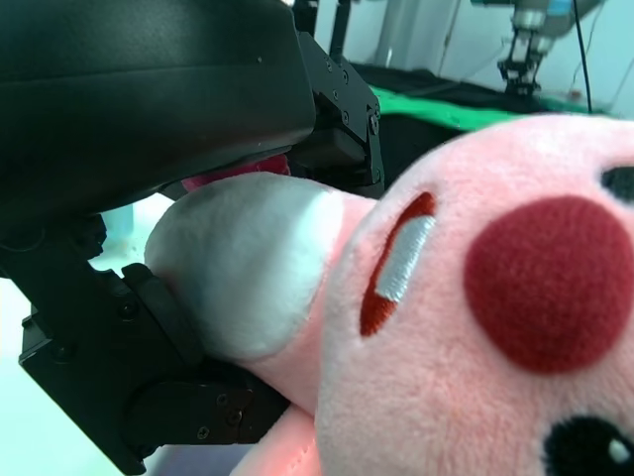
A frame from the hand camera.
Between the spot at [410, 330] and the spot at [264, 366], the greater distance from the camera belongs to the spot at [264, 366].
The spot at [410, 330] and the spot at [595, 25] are 211 cm apart.
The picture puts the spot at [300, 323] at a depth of 8 cm.
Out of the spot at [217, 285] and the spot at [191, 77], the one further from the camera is the spot at [217, 285].
